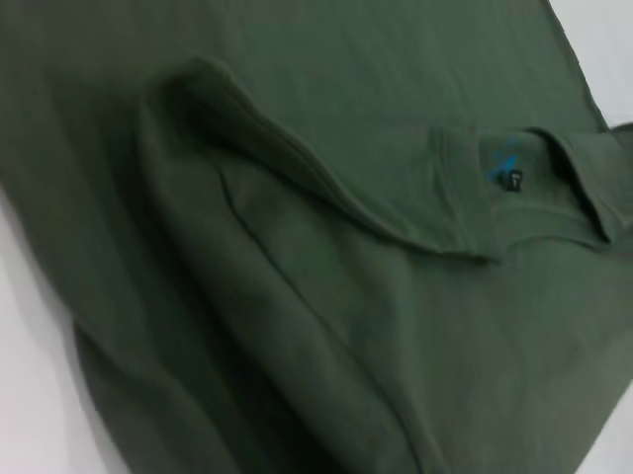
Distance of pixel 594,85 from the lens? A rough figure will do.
approximately 0.58 m
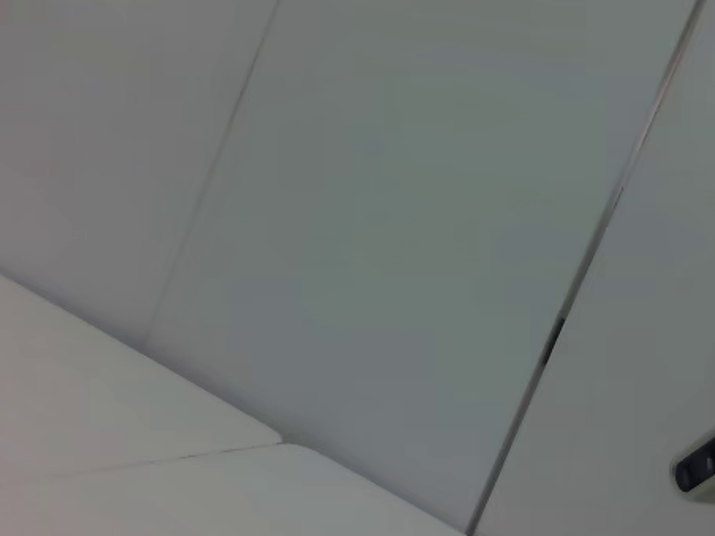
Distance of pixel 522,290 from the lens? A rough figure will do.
approximately 0.82 m
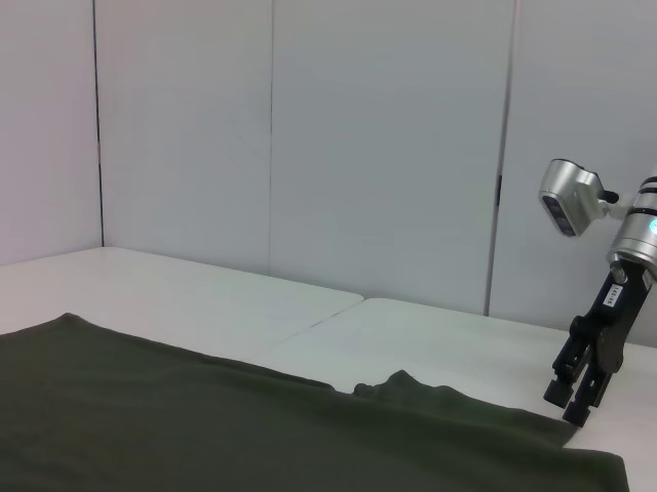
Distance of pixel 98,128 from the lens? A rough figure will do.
approximately 1.19 m
